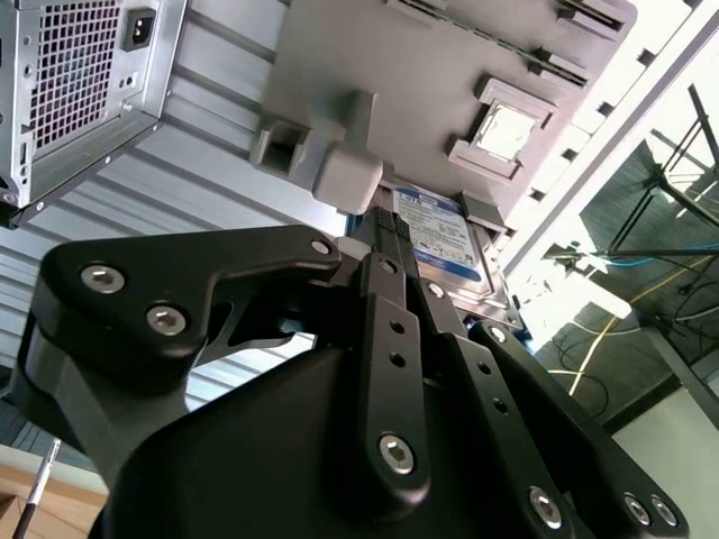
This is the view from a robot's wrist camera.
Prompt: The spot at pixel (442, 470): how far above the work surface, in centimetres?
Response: It's 30.1 cm up.

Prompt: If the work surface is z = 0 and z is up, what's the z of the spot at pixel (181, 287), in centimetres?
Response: It's 28.4 cm up.

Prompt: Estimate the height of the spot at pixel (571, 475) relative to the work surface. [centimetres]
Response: It's 29.1 cm up.

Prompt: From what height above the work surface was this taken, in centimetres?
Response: It's 34.5 cm up.

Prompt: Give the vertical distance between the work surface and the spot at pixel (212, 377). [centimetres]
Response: It's 0.0 cm up.

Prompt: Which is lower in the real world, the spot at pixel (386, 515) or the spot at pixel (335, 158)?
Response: The spot at pixel (335, 158) is lower.

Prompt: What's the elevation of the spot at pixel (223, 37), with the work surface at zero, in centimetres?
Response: Its height is 0.0 cm.

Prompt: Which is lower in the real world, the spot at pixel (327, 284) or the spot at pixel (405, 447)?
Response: It's the spot at pixel (327, 284).

